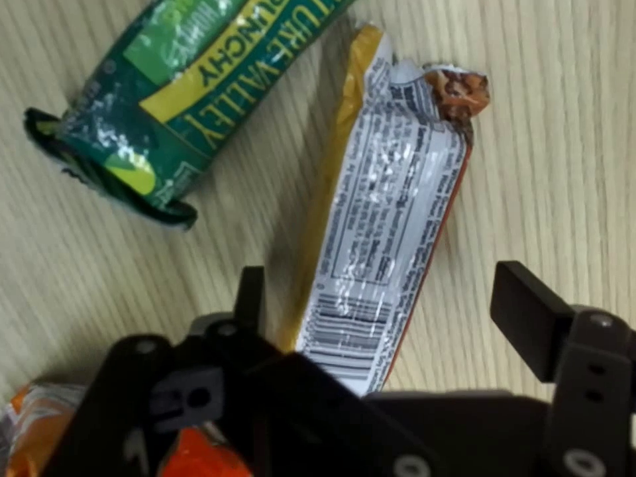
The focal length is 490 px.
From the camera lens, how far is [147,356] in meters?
0.106

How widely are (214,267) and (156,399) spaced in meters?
0.076

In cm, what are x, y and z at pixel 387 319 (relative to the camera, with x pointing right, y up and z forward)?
(2.3, -2.7, 16.1)

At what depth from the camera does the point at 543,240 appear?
19.1 centimetres

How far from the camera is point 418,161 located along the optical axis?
0.469 ft

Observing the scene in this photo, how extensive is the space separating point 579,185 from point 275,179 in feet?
0.368

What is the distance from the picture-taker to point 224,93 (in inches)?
5.00

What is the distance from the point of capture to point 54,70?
137 mm

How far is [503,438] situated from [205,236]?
0.113 meters

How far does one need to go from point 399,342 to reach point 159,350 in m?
0.087

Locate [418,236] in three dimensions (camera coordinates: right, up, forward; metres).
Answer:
(0.030, 0.001, 0.151)

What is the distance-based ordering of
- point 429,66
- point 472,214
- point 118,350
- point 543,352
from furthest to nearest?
1. point 472,214
2. point 429,66
3. point 543,352
4. point 118,350

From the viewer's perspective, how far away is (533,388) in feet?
0.730

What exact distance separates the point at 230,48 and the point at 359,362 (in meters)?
0.106

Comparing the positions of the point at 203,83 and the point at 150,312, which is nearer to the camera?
the point at 203,83

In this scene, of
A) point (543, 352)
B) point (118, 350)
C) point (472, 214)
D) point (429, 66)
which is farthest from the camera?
point (472, 214)

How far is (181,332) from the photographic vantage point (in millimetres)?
180

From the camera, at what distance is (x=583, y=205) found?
0.188 metres

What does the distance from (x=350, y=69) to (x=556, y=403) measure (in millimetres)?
100

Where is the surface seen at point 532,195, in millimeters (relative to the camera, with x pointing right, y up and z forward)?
(78, 16, 183)

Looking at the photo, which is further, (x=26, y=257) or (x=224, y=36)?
(x=26, y=257)

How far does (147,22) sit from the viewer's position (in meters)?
0.122
